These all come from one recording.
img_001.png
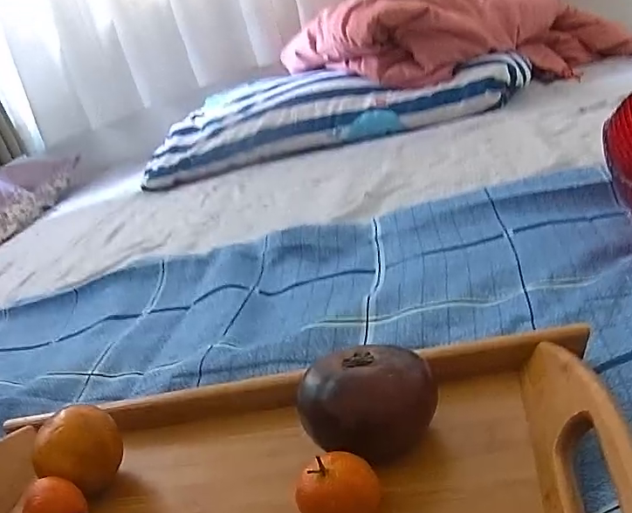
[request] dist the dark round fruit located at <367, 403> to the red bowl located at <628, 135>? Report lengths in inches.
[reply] 13.2 in
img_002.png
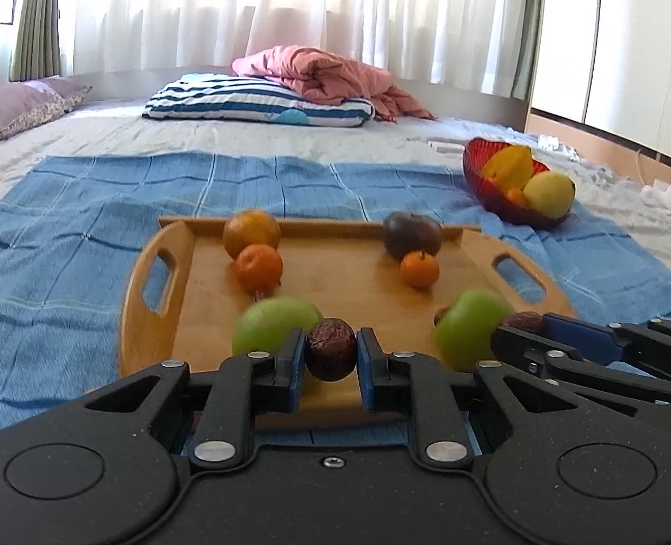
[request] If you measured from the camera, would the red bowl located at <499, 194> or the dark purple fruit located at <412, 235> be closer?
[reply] the dark purple fruit
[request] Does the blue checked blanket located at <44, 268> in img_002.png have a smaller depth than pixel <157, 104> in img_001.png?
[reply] yes
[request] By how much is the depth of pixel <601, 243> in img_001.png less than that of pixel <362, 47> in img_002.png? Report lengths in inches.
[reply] 42.3 in
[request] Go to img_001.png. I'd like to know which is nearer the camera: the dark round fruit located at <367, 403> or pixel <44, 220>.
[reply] the dark round fruit located at <367, 403>
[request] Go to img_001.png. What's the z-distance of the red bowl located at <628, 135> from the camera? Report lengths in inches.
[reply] 18.4 in
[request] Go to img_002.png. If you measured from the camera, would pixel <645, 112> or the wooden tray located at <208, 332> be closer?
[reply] the wooden tray located at <208, 332>
